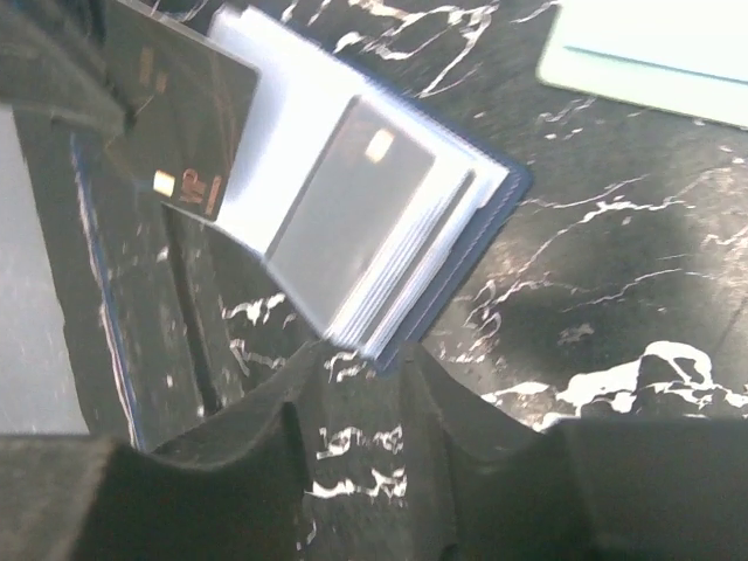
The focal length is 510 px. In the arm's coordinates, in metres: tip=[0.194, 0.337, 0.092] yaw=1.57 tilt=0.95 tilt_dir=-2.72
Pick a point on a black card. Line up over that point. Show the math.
Black card: pixel (185, 87)
Going straight down, the gripper lands at: (429, 321)
Gap right in the picture ≈ -0.072 m
Gap up in the picture ≈ 0.090 m
Picture right, in the arm's axes = (cos(yaw), sin(yaw)) = (cos(1.57), sin(1.57)) = (0.001, 1.000)
Picture up, in the arm's axes = (-sin(yaw), cos(yaw)) = (-1.000, 0.001)
Move = gap right × picture right + gap up × picture up = -0.072 × (0.001, 1.000) + 0.090 × (-1.000, 0.001) = (-0.090, -0.072) m
Target = tip + move = (0.194, 0.337) + (-0.090, -0.072) = (0.104, 0.265) m
Distance to move = √((-0.090)² + (-0.072)²) = 0.115 m
Lined up to begin with (within 0.02 m)? 0.115 ≥ 0.02, so no
